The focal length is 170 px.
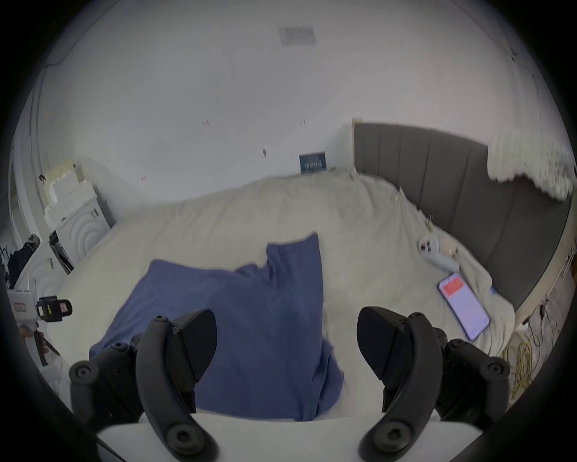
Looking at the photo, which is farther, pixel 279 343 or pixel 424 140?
pixel 424 140

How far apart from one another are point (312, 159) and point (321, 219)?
27.47 inches

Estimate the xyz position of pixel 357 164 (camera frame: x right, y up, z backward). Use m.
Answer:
(0.428, 0.420, -0.959)

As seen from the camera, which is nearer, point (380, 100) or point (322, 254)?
point (322, 254)

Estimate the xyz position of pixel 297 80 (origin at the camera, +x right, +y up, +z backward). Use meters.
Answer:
(0.057, 0.939, -0.793)

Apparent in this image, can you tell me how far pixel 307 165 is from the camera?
1117 millimetres

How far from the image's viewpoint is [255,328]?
28.2 centimetres

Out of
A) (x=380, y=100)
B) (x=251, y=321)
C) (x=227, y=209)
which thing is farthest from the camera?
(x=380, y=100)

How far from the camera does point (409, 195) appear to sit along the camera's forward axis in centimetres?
54.2

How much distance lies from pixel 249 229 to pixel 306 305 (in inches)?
14.34

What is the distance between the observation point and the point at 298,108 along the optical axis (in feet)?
2.957

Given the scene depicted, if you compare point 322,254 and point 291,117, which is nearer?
point 322,254

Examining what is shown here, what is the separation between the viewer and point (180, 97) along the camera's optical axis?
2.423 feet

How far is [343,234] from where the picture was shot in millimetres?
485

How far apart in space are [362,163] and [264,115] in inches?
26.32

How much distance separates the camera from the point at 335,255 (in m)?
0.429

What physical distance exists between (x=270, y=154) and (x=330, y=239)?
816 millimetres

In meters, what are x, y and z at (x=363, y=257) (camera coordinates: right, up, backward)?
(0.190, -0.067, -0.404)

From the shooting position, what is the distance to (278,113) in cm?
90.9

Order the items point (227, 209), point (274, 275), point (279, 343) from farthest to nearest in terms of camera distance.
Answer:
point (227, 209)
point (274, 275)
point (279, 343)

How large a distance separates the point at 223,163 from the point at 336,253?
0.978 meters

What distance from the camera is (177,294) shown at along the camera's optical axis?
0.991ft

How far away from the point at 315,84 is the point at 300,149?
46.0 cm
